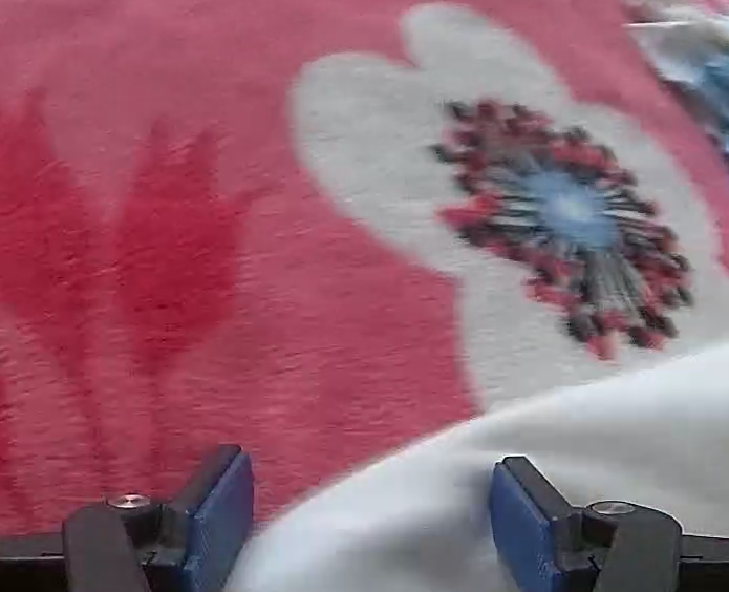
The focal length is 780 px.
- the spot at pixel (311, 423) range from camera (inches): 7.1
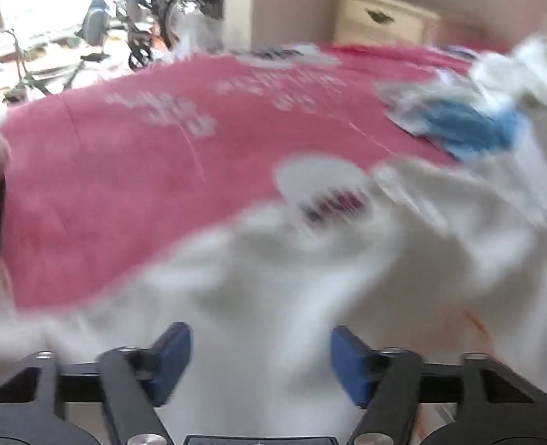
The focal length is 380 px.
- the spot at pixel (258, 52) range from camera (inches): 26.1
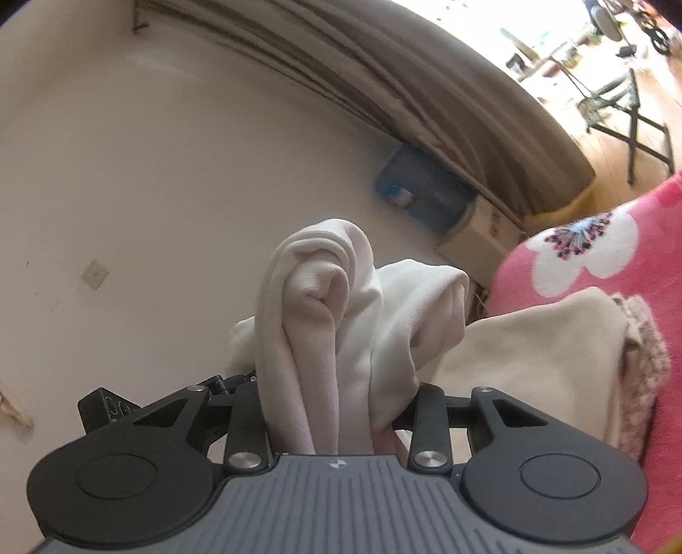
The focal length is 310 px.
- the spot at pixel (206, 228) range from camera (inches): 41.2
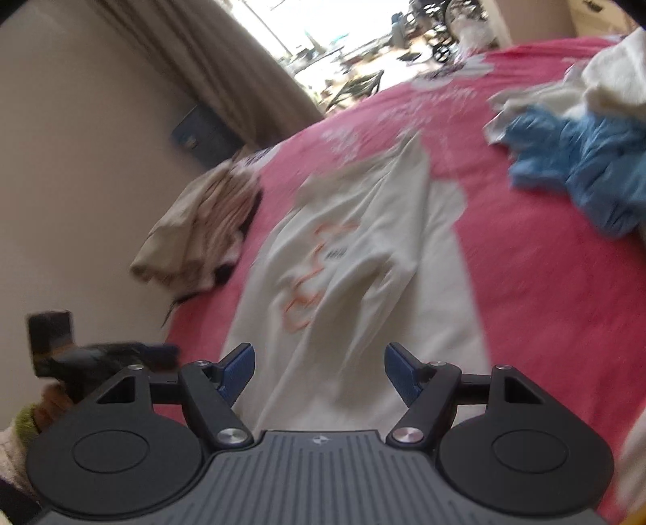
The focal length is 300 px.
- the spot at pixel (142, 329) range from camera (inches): 46.6
